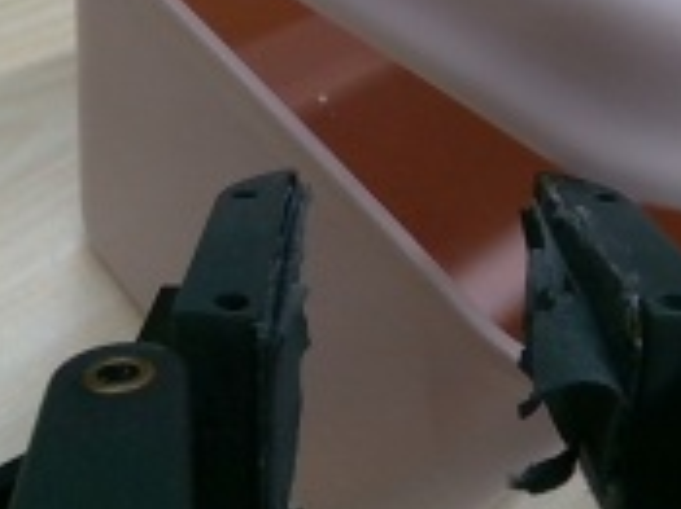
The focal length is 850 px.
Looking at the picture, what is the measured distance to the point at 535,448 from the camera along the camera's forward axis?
0.513 ft

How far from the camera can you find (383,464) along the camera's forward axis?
18.2 cm

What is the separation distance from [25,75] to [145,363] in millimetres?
256

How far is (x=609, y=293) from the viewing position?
0.273ft

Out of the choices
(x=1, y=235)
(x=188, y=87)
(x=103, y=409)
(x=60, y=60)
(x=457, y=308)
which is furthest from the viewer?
(x=60, y=60)

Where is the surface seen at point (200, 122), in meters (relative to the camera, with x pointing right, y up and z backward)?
(-0.028, 0.027, -0.170)

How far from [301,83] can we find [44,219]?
4.20 inches

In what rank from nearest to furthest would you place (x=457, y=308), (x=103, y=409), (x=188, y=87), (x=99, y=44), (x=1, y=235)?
(x=103, y=409)
(x=457, y=308)
(x=188, y=87)
(x=99, y=44)
(x=1, y=235)

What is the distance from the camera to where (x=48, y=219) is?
0.880ft

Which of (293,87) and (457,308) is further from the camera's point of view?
(293,87)

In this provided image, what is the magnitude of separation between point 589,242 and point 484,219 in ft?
0.73

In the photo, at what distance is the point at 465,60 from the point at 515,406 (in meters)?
0.06

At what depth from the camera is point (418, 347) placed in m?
0.15

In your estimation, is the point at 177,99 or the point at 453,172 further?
the point at 453,172

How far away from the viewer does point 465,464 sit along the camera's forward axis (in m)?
0.17

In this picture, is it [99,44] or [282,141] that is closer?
[282,141]

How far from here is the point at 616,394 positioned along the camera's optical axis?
3.09 inches

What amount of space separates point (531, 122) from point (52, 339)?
0.597 ft

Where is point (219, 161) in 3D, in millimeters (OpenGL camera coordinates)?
(-24, 19, -172)

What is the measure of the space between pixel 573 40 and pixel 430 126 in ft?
0.71

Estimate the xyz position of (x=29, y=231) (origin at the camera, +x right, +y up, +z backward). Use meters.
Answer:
(-0.097, 0.008, -0.264)

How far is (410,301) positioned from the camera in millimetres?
141

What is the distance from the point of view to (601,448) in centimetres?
8.2
